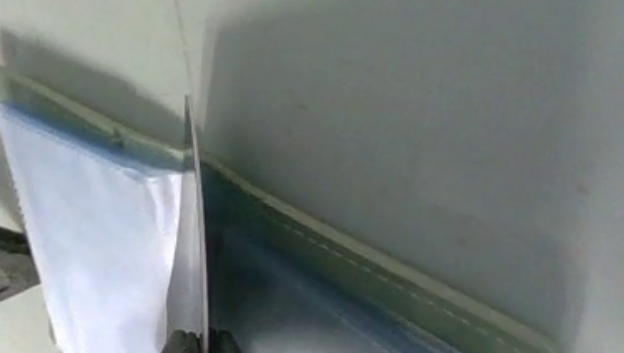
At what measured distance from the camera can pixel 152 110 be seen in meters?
0.154

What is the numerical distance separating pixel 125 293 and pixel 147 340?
0.014m

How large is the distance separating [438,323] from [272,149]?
1.69 inches

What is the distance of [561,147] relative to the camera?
9.8 cm

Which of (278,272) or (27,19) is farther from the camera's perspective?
(27,19)

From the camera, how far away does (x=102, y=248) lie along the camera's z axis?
0.178 meters

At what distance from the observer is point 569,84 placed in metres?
0.094

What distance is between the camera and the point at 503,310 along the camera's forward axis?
11.4 centimetres

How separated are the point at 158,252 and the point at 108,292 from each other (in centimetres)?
3.1

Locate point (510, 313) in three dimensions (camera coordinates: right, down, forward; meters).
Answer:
(0.030, 0.021, 0.113)

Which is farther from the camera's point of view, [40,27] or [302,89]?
[40,27]

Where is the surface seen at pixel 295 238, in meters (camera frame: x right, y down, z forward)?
(-0.004, 0.012, 0.139)

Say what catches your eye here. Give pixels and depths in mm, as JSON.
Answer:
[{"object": "card", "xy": [192, 227], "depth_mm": 153}]

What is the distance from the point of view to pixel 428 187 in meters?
0.114

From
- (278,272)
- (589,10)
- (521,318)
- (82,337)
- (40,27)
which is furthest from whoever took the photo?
(82,337)

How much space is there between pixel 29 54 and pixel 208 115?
0.215ft

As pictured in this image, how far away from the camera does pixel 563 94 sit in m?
0.095

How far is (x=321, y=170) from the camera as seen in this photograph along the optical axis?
0.419 feet
